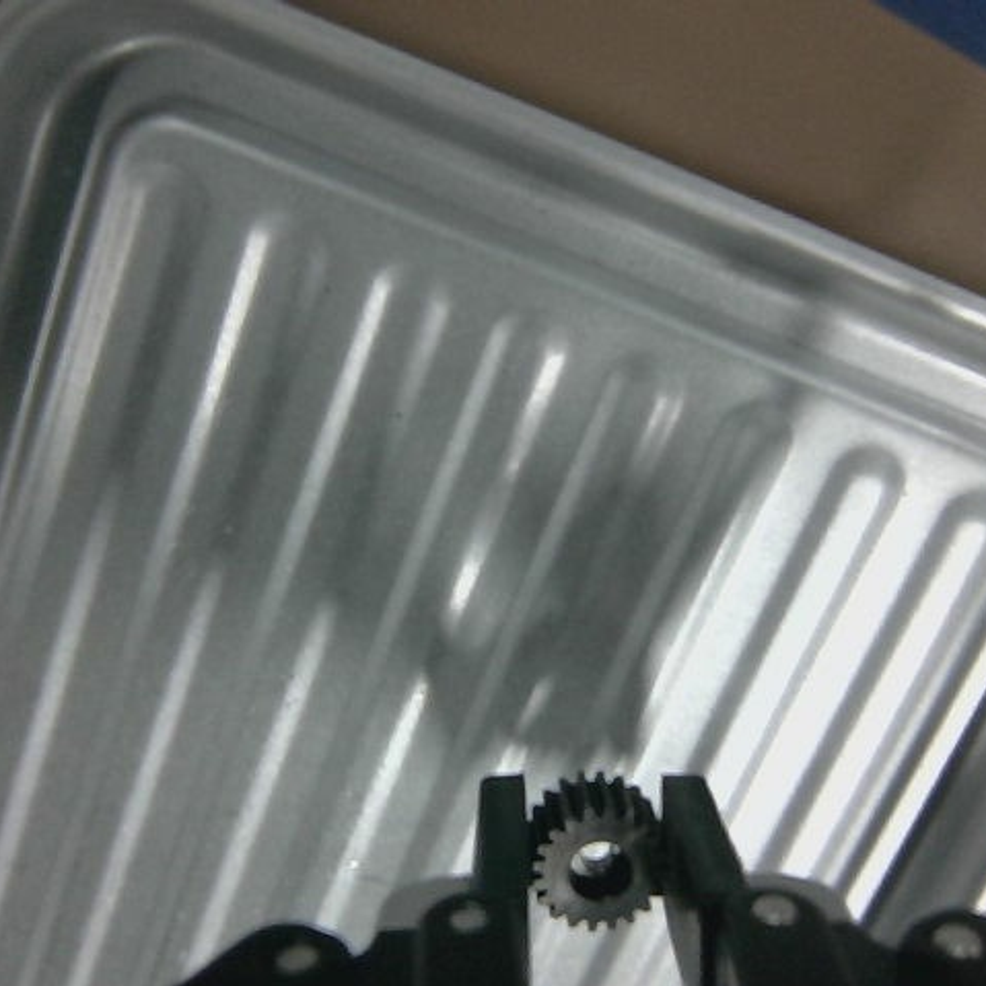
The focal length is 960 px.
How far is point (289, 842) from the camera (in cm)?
17.7
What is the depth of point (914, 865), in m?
0.175
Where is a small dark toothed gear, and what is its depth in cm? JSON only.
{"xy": [593, 865], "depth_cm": 14.3}
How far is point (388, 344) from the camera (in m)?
0.156
